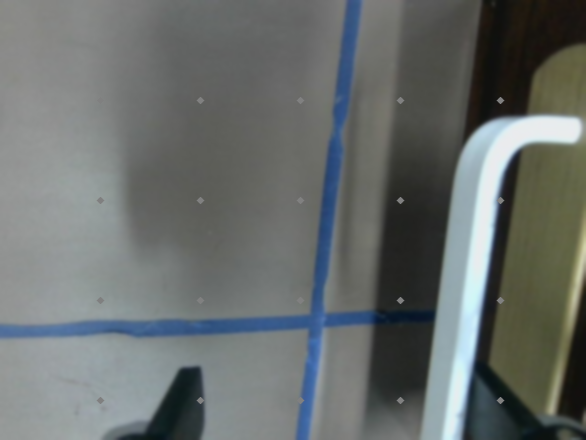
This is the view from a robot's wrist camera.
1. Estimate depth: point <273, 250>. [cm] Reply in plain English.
Estimated at 27.4cm.
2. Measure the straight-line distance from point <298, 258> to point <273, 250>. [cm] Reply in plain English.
Roughly 1.8cm in a straight line.
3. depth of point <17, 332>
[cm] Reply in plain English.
Roughly 23.8cm from the viewpoint.
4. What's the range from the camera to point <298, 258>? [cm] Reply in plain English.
I'd say 28.0cm.
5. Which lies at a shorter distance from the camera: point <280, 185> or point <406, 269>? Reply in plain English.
Point <280, 185> is closer to the camera.
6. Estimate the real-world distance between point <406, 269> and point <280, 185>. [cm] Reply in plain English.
Best guess: 11.3cm.
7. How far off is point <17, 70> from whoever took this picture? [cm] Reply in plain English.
That's 21.3cm.
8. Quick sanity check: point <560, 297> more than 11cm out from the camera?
yes
